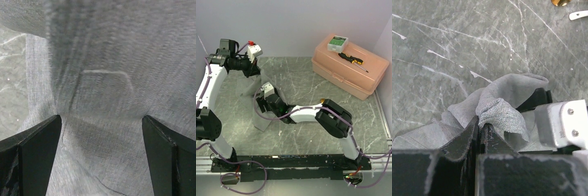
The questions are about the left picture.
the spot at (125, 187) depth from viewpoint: 18 cm.
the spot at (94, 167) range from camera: 19 cm.
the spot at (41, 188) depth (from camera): 11 cm.
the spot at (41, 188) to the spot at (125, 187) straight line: 10 cm.
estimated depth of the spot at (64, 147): 20 cm.
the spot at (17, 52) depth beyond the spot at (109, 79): 12 cm.
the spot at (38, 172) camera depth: 10 cm.
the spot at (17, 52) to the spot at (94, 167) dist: 19 cm.
